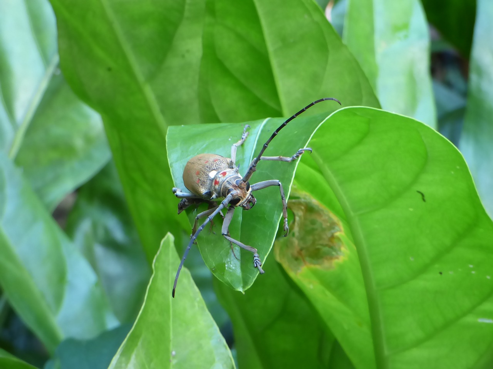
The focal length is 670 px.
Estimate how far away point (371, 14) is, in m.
0.291
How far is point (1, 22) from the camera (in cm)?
35.0
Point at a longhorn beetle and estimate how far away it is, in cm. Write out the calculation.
Location: (228, 187)
Opposite edges: (172, 295), (326, 97)
Apparent span = sqrt((326 - 172)^2 + (295 - 97)^2) = 251 px
Actual span: about 10.1 cm
Depth = focal length * actual span / apparent span = 670 * 10.1 / 251 = 27.0 cm
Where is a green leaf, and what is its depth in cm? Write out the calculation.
Location: (267, 198)
Opposite edges: (230, 286), (251, 122)
Apparent span = sqrt((251 - 230)^2 + (286 - 122)^2) = 165 px
Actual span: about 5.1 cm
Depth = focal length * actual span / apparent span = 670 * 5.1 / 165 = 20.7 cm
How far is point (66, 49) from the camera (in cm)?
27.0
